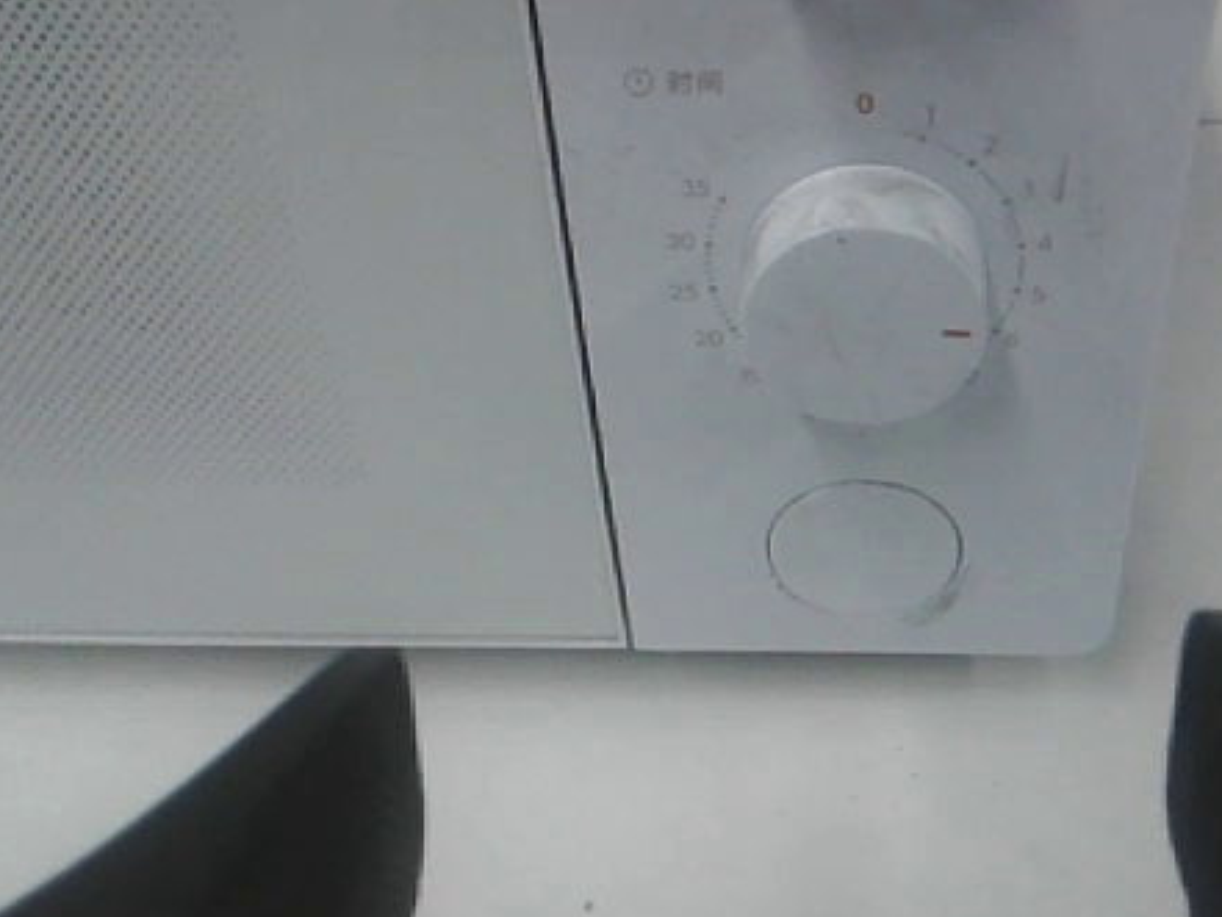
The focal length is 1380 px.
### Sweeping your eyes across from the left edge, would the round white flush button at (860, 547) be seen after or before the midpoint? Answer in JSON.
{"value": "after"}

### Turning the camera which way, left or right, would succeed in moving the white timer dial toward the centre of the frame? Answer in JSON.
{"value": "right"}

